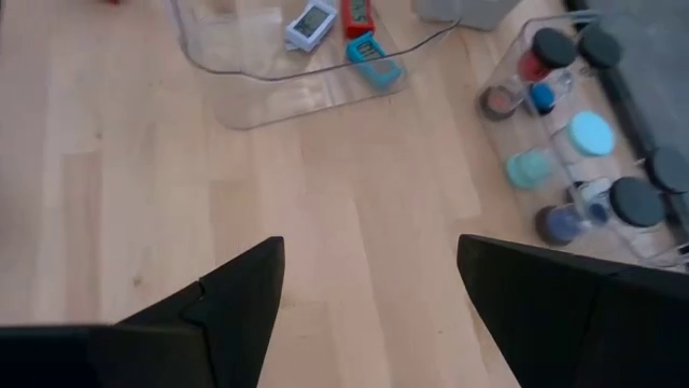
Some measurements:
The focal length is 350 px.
Camera-to-cyan disc at (591, 134) range? Round it. Reply in plain English.
The cyan disc at (591, 134) sits 32 centimetres from the camera.
How much distance separates the camera from the spot at pixel (633, 129)? Round it. Reply in plain English.
Relative to the camera, the spot at pixel (633, 129) sits at a depth of 46 centimetres.
What's the as-the-crow-flies distance from the teal block at (374, 58) to the cyan disc at (591, 134)? Round it. Reply in plain English.
As the crow flies, the teal block at (374, 58) to the cyan disc at (591, 134) is 23 centimetres.
Between the white tag at (309, 24) and the spot at pixel (40, 119), how far is it? Round it. Reply in plain English.
The distance separating the spot at pixel (40, 119) and the white tag at (309, 24) is roughly 29 centimetres.
From the camera, how far is the teal block at (374, 58)? Round it. Reply in plain English.
The teal block at (374, 58) lies at roughly 41 centimetres from the camera.
Measured from the camera, is the white tag at (309, 24) farther than the spot at pixel (363, 265)?
Yes
